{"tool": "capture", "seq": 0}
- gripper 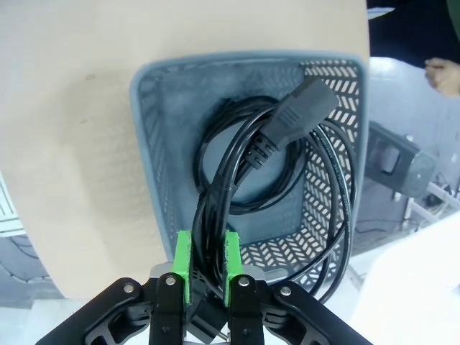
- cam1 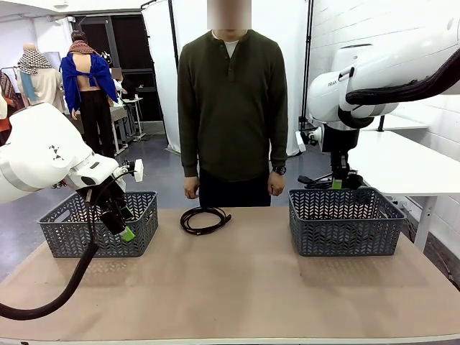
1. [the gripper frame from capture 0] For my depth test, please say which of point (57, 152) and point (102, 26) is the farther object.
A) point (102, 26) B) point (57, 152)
B
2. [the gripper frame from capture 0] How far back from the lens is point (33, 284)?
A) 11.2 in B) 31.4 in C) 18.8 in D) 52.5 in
D
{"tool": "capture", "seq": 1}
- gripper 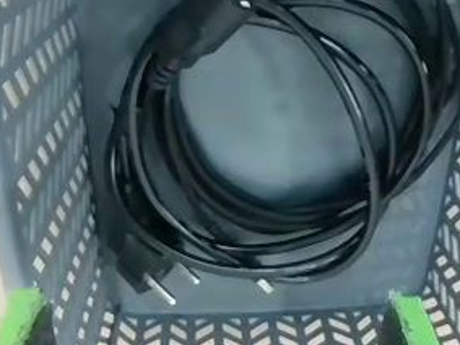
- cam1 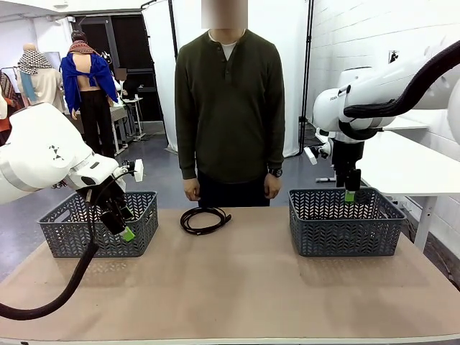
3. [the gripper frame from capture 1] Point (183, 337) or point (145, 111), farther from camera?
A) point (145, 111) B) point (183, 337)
B
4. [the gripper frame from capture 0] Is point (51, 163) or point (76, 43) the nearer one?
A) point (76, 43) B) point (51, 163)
A
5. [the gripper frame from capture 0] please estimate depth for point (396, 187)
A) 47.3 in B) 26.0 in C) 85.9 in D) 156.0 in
A
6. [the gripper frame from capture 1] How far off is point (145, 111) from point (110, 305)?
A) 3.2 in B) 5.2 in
B
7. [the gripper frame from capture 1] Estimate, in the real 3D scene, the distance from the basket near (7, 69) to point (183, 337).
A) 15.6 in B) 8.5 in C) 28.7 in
B
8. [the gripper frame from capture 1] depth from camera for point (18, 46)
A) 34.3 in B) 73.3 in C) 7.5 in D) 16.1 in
C
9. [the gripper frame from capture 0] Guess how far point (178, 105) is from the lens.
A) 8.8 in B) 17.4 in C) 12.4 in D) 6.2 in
C
